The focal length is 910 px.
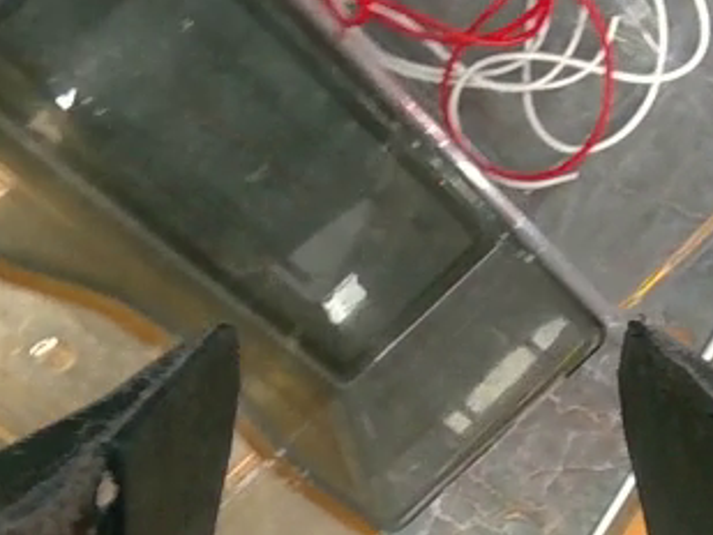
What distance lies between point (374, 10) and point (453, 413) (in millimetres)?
110

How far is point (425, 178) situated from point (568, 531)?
0.162m

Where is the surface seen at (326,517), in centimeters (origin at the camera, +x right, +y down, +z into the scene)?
(-0.8, 6.9, 25.2)

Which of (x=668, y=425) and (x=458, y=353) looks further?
(x=458, y=353)

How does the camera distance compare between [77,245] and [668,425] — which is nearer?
[668,425]

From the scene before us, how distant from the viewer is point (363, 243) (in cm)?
27.3

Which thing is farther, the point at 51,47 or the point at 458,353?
the point at 458,353

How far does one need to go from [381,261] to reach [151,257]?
0.068 m

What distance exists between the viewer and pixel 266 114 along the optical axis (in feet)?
0.823

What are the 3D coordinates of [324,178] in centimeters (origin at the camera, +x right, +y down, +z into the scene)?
(-0.9, -2.6, 26.2)

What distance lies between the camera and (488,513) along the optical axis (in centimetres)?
33.2

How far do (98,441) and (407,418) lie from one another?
169 millimetres

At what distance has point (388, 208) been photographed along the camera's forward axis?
0.886 ft

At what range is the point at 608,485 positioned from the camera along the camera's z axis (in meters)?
0.339

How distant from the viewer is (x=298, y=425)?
0.815 feet

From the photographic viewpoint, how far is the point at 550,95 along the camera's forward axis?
0.857ft

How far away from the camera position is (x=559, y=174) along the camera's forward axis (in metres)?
0.272
